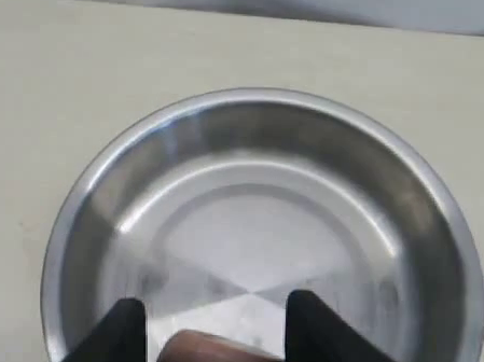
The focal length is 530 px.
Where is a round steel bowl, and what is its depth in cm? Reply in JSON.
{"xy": [239, 198], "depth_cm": 28.4}
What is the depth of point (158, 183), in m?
0.282
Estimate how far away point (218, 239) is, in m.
0.277
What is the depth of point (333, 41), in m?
0.316
